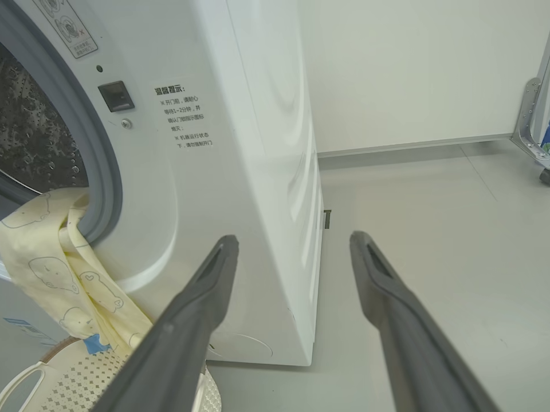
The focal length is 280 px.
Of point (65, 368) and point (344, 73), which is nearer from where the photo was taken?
point (65, 368)

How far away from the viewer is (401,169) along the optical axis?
87.1cm

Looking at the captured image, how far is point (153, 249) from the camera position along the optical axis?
0.354 m

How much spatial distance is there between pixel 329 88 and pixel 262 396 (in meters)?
0.709

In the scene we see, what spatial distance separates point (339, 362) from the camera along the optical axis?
1.566ft

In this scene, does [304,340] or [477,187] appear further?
[477,187]

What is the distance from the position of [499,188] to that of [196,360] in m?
0.900

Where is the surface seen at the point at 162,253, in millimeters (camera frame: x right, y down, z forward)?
(-131, 56, 341)

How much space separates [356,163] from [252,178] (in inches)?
30.79

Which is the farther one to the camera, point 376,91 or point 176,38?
point 376,91

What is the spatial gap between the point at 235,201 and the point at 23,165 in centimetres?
39.8

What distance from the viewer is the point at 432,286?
544mm

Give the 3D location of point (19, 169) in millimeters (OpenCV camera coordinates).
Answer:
(-383, -55, 436)

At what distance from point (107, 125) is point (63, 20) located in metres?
0.081

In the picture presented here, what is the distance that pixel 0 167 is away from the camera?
42.1 centimetres

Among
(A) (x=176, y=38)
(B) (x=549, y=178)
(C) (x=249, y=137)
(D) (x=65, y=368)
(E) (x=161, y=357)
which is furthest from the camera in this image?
(B) (x=549, y=178)

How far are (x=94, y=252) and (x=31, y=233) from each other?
0.076m

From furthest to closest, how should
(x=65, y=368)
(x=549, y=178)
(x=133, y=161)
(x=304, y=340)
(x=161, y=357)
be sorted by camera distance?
(x=549, y=178) → (x=65, y=368) → (x=304, y=340) → (x=133, y=161) → (x=161, y=357)

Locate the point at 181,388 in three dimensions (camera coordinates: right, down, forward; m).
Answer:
(-0.020, 0.040, 0.062)

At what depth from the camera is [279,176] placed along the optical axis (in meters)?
0.326

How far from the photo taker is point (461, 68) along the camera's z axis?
67.1cm

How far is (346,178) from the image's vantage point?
0.902 metres

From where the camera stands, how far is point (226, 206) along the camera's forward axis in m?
0.262
